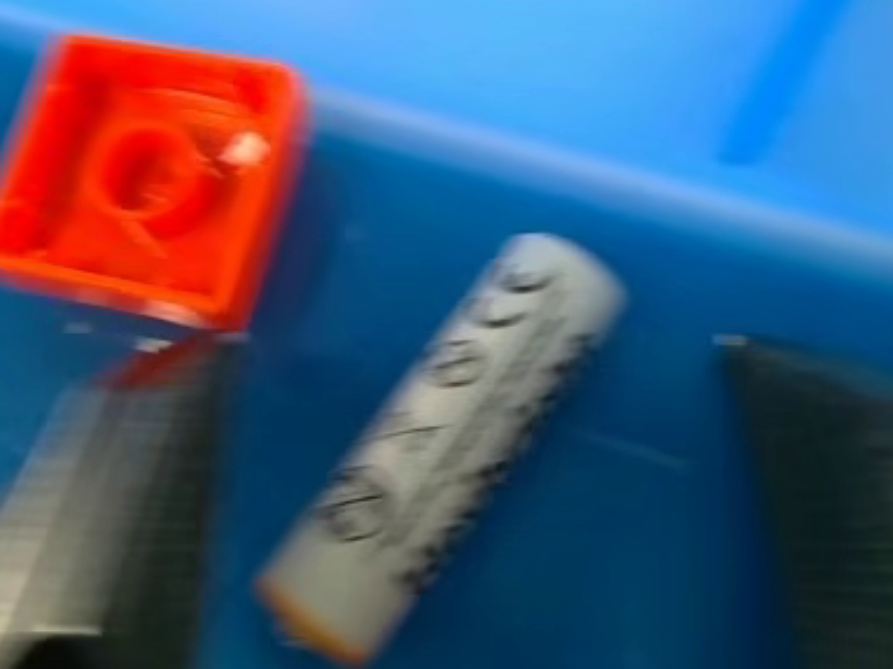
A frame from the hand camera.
In the real world, how long is the battery located at (462,413)? [centimetres] Roughly is fine. Number only. 5
